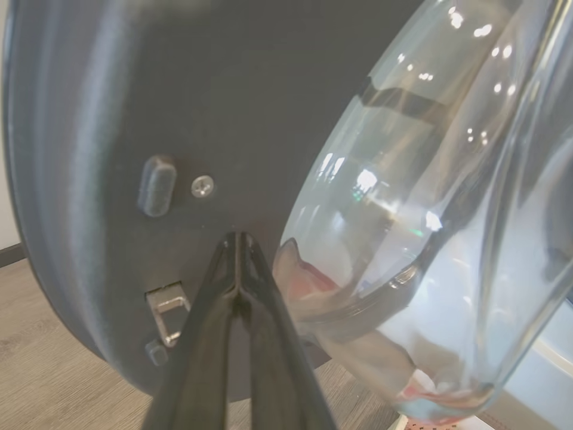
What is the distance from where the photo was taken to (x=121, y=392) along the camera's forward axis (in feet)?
1.628

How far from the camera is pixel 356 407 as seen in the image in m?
0.570

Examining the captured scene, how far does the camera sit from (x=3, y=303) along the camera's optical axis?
1.840 ft

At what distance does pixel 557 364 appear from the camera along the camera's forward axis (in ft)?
1.500

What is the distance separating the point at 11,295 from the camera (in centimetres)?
57.7

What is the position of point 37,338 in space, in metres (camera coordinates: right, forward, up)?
(-0.497, 0.525, -0.250)

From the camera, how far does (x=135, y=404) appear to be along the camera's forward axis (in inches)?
19.21

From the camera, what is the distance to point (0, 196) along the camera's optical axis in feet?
2.013

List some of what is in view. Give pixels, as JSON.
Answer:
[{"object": "metal latch hook", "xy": [166, 305]}, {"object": "glass", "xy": [434, 209]}]

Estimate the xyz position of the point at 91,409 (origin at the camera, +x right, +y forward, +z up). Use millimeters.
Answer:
(-331, 463, -336)

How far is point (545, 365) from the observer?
1.534ft
